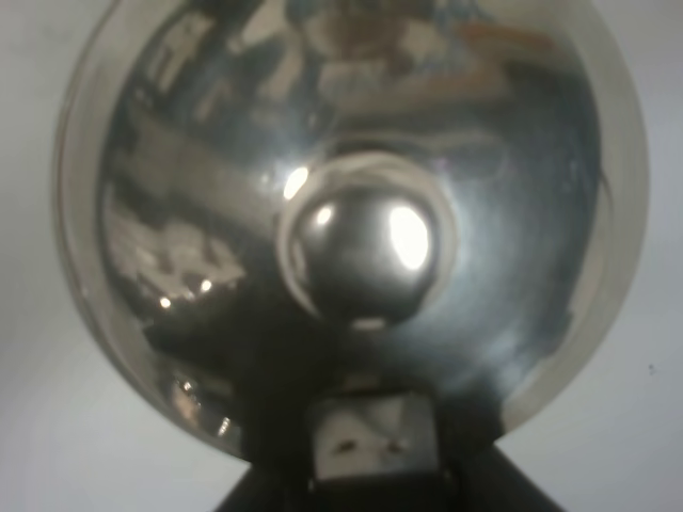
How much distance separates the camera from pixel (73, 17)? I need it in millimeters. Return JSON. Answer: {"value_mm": 153}
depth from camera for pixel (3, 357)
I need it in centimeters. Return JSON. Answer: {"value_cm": 20.4}
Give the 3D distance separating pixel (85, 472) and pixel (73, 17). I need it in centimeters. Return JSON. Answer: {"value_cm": 18.5}
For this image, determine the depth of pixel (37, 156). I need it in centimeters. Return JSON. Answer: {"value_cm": 16.9}
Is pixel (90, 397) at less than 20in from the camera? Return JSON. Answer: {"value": true}
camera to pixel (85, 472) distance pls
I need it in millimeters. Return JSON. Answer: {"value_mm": 264}
